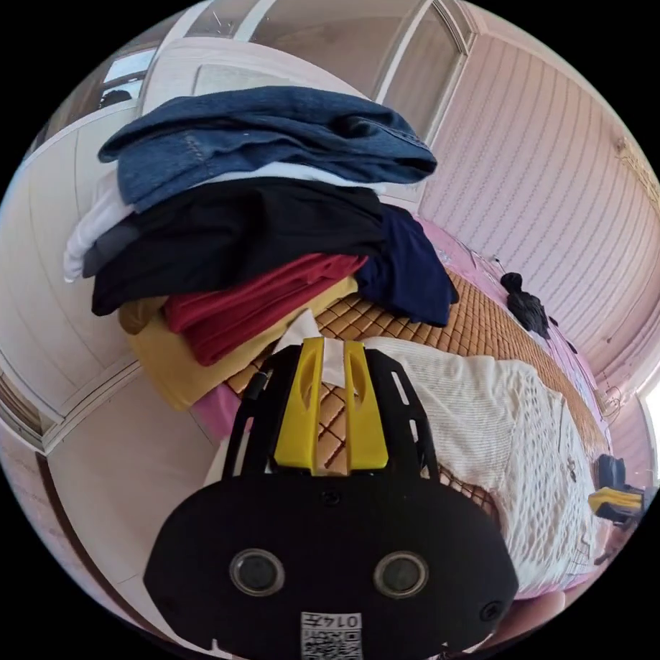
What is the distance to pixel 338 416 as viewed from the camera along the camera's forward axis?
0.212 meters

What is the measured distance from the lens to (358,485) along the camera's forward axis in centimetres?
4.6

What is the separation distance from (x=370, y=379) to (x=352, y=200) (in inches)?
7.32

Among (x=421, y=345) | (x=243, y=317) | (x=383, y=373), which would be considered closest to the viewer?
(x=383, y=373)

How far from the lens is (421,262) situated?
1.102 ft

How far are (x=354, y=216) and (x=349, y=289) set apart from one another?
138mm

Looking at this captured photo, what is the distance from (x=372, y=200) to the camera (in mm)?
207

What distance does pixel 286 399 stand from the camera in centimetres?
7.9

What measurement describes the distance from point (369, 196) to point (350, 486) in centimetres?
25.8

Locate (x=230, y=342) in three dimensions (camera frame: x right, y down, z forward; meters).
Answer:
(-0.095, 0.011, 0.178)

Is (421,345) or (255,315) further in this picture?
(421,345)

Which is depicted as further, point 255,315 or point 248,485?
point 255,315

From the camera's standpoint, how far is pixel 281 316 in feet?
0.686

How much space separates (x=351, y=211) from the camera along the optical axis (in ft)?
0.627

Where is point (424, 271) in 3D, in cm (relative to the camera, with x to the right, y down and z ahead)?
(16.9, -10.8, 33.4)

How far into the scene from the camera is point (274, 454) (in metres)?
0.060

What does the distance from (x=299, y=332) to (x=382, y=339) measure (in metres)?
0.120

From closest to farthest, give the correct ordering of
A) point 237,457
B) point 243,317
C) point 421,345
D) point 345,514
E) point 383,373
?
point 345,514 → point 237,457 → point 383,373 → point 243,317 → point 421,345

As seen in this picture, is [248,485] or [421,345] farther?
[421,345]

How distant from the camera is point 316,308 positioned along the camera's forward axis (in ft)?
0.925

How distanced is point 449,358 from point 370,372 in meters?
0.270

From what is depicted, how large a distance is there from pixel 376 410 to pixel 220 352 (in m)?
0.161

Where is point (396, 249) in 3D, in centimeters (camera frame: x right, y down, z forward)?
(11.7, -14.3, 33.1)
